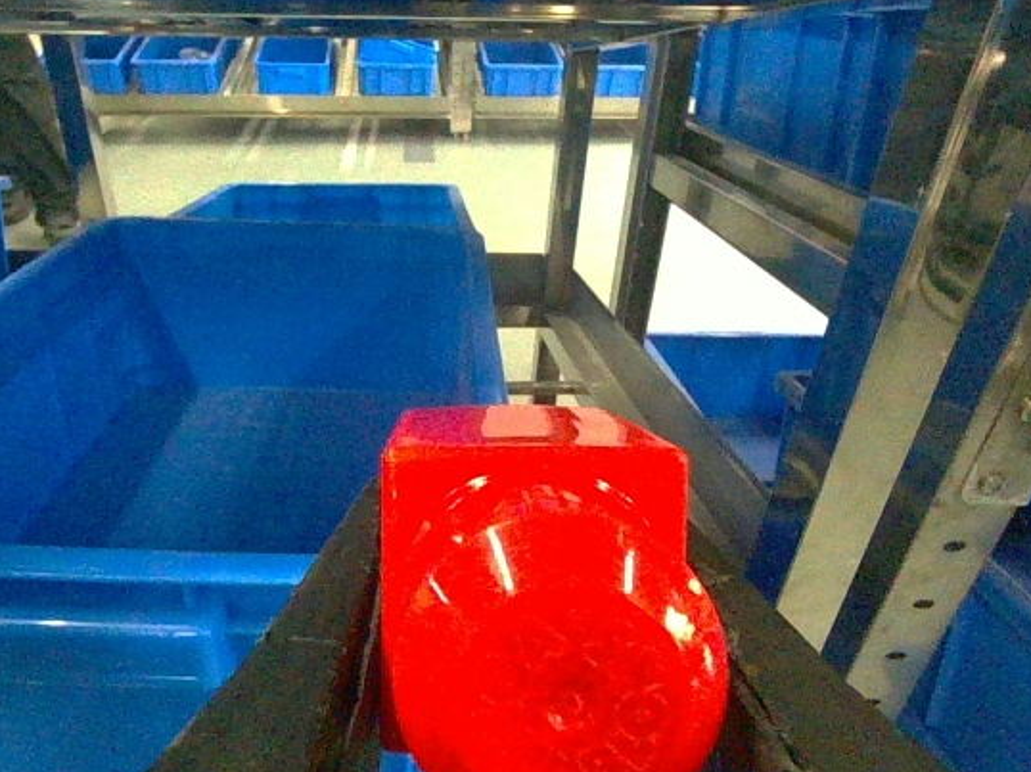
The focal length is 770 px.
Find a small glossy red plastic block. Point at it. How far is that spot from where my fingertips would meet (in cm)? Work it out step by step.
Where the fingertips would meet: pixel (502, 512), depth ≈ 10.1 cm
Small glossy red plastic block: pixel (554, 648), depth ≈ 6.3 cm
Forward = object depth - fingertip depth = 6.3 - 10.1 = -3.8 cm
Right of the fingertips ≈ 0.1 cm
Down from the fingertips ≈ 0.3 cm
Straight-line distance = sqrt(forward^2 + right^2 + down^2) = sqrt((-3.8)^2 + 0.1^2 + 0.3^2) = 3.8 cm
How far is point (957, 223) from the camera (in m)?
0.289
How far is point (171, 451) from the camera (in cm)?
63.0
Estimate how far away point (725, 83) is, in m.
0.953
